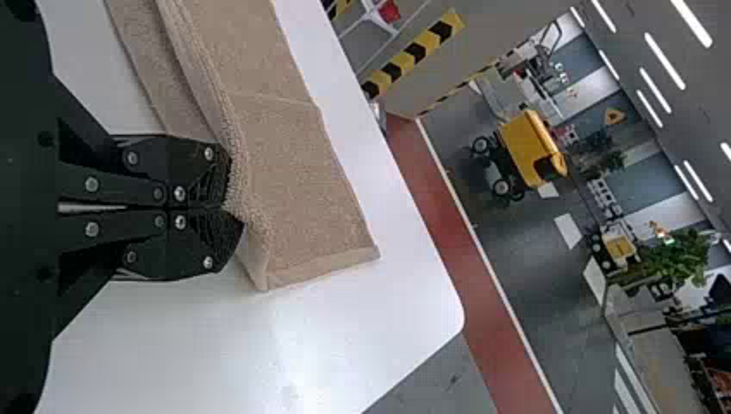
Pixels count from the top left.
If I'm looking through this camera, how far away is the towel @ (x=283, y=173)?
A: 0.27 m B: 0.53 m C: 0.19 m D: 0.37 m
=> D: 0.37 m
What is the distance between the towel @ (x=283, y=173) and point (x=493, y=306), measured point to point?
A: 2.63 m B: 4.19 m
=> A: 2.63 m
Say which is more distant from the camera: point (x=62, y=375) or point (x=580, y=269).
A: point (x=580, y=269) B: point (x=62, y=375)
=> A: point (x=580, y=269)
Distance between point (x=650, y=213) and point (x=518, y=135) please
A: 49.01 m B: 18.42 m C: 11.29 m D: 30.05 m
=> C: 11.29 m
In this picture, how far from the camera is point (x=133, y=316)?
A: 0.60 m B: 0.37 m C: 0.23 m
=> C: 0.23 m
